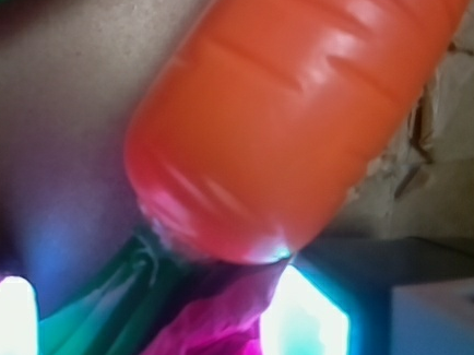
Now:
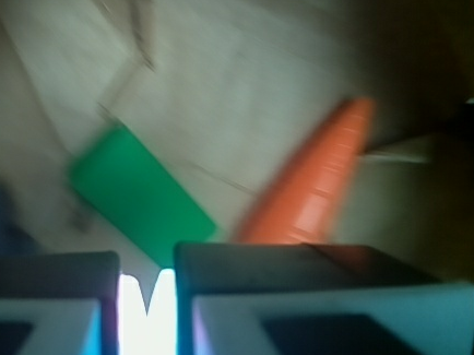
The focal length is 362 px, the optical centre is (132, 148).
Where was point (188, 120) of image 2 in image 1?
out of view
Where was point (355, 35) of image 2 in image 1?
out of view
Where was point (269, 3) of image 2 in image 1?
out of view
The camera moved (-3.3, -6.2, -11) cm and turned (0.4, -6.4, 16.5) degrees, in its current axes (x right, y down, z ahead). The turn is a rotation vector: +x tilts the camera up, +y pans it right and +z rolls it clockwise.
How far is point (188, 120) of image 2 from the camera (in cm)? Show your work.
In image 1: out of view, so can't triangulate
Depth ≈ 15.4 cm
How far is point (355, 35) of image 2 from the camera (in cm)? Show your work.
In image 1: out of view, so can't triangulate
Depth ≈ 15.4 cm
